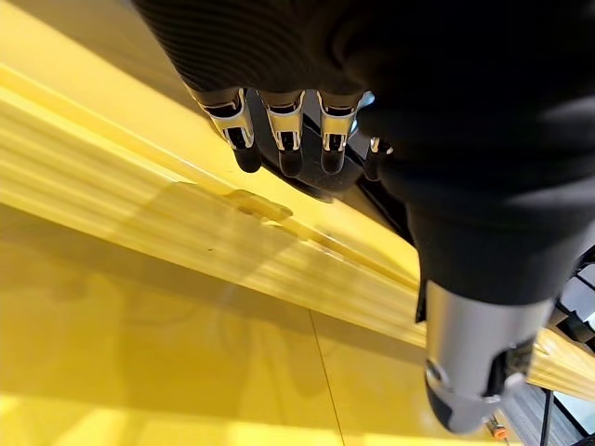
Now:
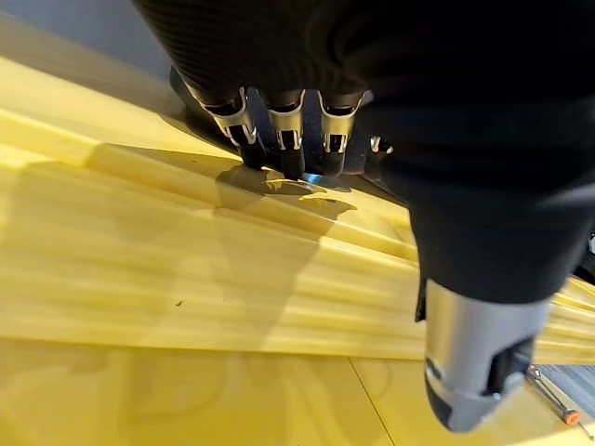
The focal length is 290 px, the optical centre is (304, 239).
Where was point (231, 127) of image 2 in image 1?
on the gripper
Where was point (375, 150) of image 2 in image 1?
on the gripper
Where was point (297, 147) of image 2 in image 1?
on the gripper
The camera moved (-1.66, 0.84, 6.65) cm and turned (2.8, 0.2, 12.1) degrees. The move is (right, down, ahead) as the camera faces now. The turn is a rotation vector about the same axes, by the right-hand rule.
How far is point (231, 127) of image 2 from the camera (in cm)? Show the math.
In image 1: it moves with the camera, so can't triangulate
Depth ≈ 14.2 cm
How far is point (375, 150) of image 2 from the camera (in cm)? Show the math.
In image 1: it moves with the camera, so can't triangulate
Depth ≈ 17.2 cm
